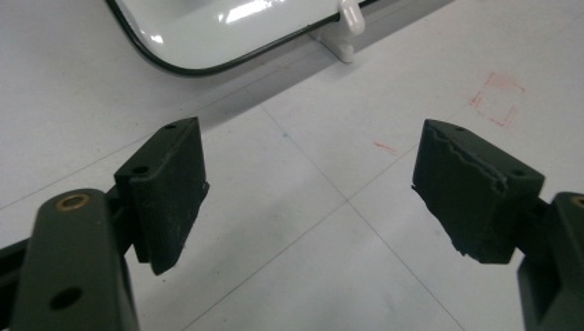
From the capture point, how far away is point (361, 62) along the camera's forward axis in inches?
8.00

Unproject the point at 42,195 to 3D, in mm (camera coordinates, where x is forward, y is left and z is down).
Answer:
(141, 119, 14)

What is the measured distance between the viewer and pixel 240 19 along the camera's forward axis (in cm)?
15.0

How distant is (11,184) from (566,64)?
1.179 feet

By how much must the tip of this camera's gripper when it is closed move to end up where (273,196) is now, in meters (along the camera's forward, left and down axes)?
(0.043, 0.014, 0.020)

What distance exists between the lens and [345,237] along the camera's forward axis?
14.4 cm

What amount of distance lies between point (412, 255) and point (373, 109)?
0.088 meters

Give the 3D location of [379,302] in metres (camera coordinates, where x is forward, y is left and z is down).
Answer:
(0.131, -0.038, 0.060)

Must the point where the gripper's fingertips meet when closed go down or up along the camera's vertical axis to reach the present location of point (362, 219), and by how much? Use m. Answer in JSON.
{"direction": "down", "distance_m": 0.032}

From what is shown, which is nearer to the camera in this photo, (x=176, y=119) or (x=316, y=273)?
(x=316, y=273)

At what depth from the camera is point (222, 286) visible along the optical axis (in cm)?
12.9

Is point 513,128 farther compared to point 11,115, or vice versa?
point 513,128

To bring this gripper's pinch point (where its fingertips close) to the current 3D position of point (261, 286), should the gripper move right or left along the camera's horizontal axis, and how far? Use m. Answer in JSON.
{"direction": "left", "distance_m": 0.018}

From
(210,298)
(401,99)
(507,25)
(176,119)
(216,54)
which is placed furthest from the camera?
(507,25)

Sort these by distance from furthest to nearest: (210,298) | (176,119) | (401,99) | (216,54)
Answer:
(401,99) → (176,119) → (216,54) → (210,298)

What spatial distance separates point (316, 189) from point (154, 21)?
109 millimetres

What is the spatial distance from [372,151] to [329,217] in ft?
0.158

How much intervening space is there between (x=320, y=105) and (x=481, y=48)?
141 millimetres

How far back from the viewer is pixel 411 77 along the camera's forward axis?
0.201 meters

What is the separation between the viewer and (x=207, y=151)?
16.0 cm

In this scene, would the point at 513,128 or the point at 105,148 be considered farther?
the point at 513,128

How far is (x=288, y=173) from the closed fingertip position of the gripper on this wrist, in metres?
0.052

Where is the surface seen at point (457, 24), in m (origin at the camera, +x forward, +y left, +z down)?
(0.234, -0.131, -0.112)

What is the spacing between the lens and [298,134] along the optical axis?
6.71 inches

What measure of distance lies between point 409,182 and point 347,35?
0.314ft

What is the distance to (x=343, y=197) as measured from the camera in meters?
0.154

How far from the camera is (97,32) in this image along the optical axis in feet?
0.639
